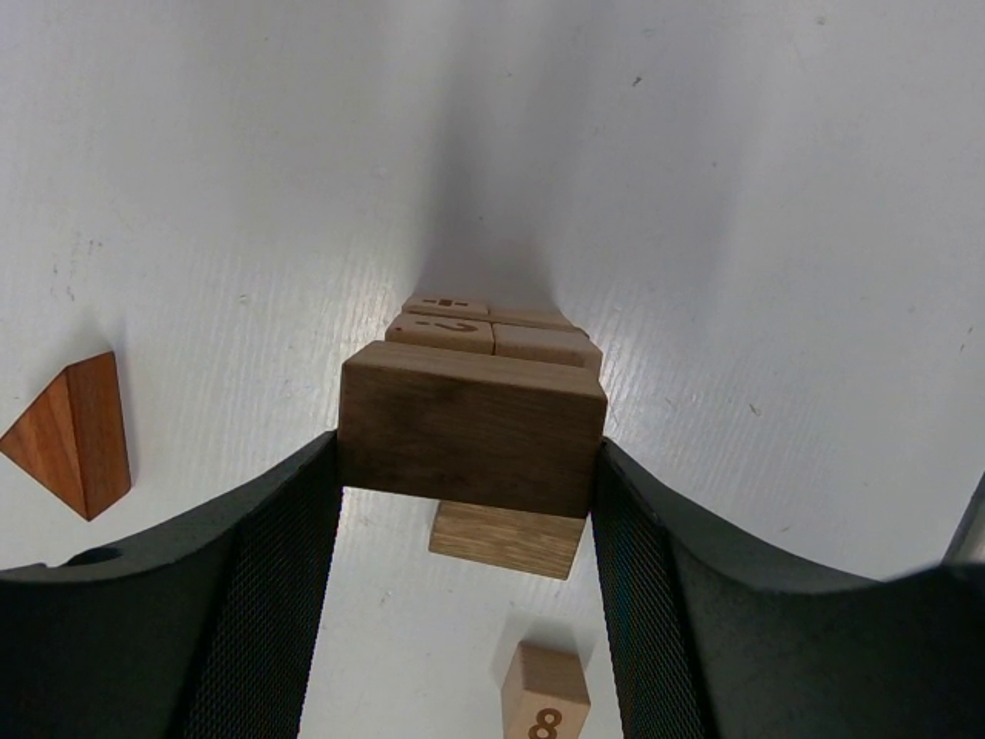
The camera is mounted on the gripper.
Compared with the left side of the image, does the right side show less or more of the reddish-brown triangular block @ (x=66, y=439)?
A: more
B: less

B

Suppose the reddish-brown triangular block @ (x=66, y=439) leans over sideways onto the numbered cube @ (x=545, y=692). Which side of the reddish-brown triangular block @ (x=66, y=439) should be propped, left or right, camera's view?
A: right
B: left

A

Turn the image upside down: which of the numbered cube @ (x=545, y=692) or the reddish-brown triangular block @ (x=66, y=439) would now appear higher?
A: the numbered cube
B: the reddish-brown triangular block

A

